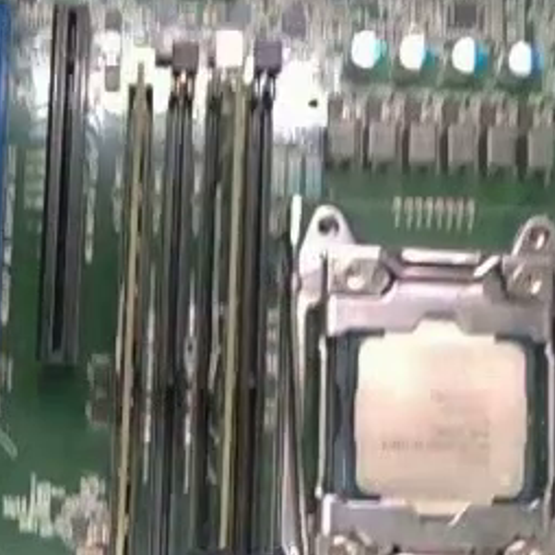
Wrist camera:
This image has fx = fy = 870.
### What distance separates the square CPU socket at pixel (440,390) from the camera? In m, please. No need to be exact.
roughly 0.21 m

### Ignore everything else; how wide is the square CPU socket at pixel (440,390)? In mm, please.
roughly 44 mm

